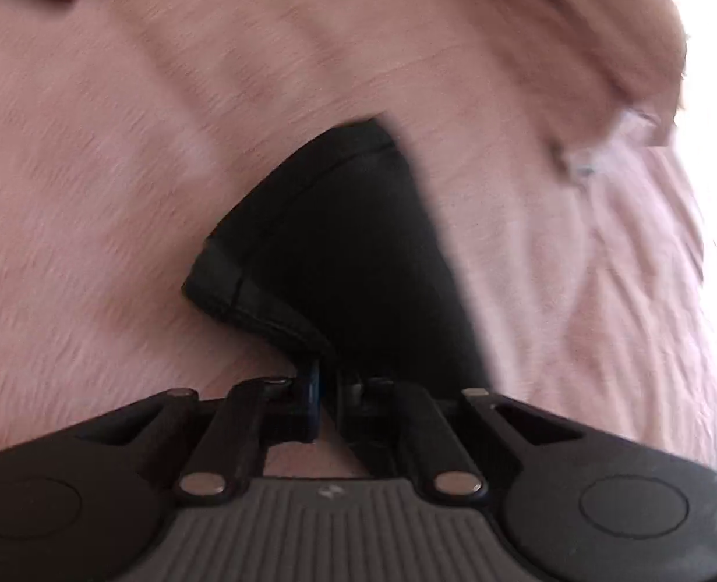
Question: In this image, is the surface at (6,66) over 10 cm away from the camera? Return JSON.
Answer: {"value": true}

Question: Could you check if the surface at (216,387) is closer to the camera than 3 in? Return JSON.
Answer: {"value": false}

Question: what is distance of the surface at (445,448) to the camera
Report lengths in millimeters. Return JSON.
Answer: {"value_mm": 75}

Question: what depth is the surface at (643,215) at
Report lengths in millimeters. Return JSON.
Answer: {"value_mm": 452}

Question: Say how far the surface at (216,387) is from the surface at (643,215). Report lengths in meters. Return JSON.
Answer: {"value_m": 0.524}

